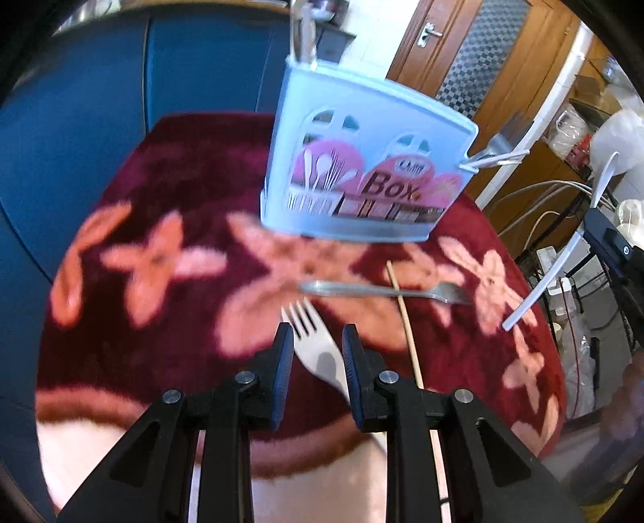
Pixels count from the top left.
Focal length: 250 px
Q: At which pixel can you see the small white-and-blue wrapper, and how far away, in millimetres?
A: I can't spot any small white-and-blue wrapper.
Q: The red flowered cloth located at (173, 201) — depth? Tell me briefly.
A: That's 198 millimeters.
Q: Do you see a metal fork anywhere?
A: Yes
Q: Is the thin wooden stick located at (405, 322) farther from the camera than pixel (244, 115)?
A: No
